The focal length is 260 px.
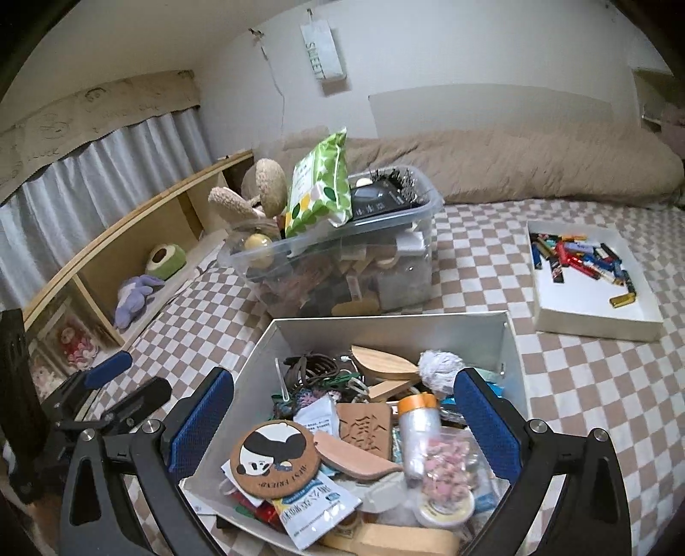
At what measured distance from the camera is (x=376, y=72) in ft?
2.558

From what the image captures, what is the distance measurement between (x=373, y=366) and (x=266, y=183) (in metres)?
0.312

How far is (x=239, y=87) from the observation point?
916 millimetres

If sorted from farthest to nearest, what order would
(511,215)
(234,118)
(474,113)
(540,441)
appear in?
(234,118)
(474,113)
(511,215)
(540,441)

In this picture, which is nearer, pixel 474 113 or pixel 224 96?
pixel 474 113

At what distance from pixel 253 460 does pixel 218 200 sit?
0.372 meters

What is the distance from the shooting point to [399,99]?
0.837 metres

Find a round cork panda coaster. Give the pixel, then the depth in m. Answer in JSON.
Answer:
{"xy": [272, 458], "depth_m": 0.218}

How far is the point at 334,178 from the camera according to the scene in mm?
350

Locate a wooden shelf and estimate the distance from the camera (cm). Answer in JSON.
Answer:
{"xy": [129, 257], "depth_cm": 72.5}

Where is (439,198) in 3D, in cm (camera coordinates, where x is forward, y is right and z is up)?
(34.8, 13.8, 14.0)

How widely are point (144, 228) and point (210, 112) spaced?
2.463 ft

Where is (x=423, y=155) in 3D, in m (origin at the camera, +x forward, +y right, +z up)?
(0.787, 0.268, 0.476)

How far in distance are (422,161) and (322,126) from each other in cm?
47.6

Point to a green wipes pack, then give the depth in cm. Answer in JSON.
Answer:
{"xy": [319, 184], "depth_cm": 33.3}

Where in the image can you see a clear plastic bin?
[343, 261]

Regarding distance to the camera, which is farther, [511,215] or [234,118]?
[234,118]

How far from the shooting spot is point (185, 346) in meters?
0.527

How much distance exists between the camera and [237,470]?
0.206 meters

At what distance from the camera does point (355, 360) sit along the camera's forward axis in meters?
0.330

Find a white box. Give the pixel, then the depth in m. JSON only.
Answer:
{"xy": [385, 325], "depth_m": 0.313}

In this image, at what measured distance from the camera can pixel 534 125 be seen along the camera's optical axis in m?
0.702
